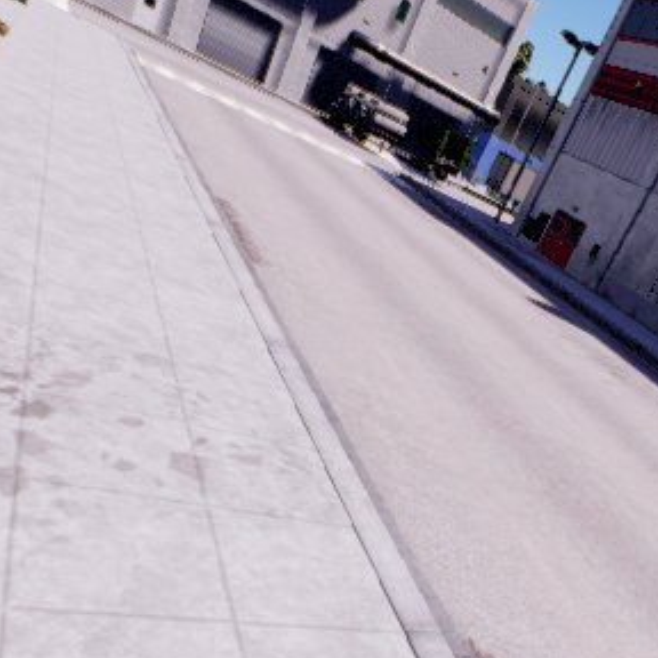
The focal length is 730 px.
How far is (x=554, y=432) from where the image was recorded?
11.7 m

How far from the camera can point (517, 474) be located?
9.35 meters

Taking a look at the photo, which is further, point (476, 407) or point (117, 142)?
point (117, 142)

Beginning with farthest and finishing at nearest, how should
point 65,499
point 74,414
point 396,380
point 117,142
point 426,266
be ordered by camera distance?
point 426,266 > point 117,142 > point 396,380 > point 74,414 > point 65,499

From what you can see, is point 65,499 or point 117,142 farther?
point 117,142

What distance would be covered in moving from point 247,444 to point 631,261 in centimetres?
2952

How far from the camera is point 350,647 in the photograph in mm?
4589

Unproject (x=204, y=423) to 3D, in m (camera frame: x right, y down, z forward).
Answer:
(-1.08, 0.90, 6.79)

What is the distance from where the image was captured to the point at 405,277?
60.4 ft

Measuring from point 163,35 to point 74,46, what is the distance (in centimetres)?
3120

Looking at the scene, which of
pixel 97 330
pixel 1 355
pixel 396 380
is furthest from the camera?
pixel 396 380

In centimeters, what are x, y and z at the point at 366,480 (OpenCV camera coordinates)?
(40, 157, 737)

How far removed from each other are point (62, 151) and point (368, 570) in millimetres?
10780

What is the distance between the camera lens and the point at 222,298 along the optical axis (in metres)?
10.3

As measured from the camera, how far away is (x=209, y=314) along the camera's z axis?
31.2ft

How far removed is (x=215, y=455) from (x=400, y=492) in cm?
220

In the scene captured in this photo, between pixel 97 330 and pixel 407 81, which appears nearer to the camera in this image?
pixel 97 330

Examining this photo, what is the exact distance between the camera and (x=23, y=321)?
737 cm

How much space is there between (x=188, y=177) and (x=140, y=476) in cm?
1178

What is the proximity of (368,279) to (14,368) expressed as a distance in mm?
10623

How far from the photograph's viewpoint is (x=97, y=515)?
16.5 feet

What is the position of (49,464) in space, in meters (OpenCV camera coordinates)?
(-1.90, 0.99, 5.38)

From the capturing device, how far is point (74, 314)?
7.95m
